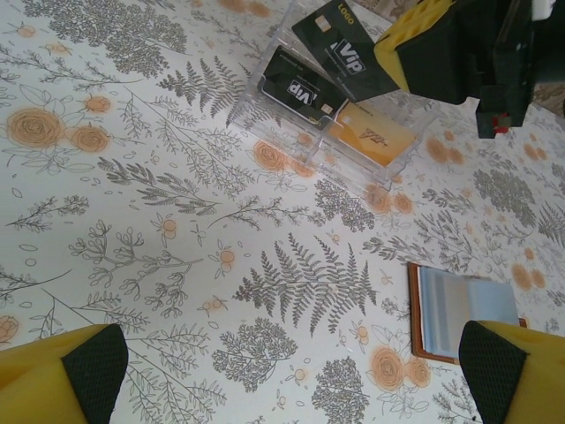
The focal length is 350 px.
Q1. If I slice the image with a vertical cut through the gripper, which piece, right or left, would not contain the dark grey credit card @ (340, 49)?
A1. left

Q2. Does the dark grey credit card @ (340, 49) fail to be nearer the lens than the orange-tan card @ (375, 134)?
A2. no

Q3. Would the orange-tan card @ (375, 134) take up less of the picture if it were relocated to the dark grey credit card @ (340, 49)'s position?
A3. no

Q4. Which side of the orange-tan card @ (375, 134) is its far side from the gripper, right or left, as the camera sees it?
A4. right

